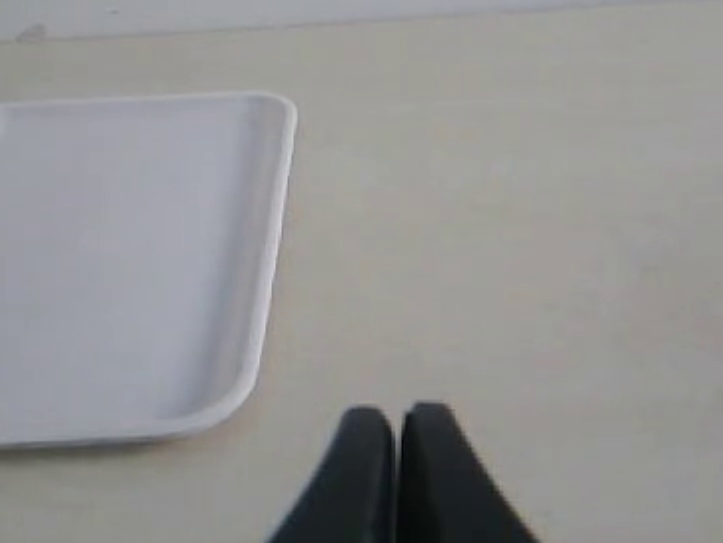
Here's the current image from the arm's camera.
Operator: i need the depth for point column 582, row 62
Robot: Roughly 59.0 cm
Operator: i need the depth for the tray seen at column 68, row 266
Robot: Roughly 45.6 cm
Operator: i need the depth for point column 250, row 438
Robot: Roughly 36.7 cm
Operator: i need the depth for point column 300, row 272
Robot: Roughly 44.4 cm
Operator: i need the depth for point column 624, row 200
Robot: Roughly 46.9 cm
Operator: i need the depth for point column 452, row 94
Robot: Roughly 56.9 cm
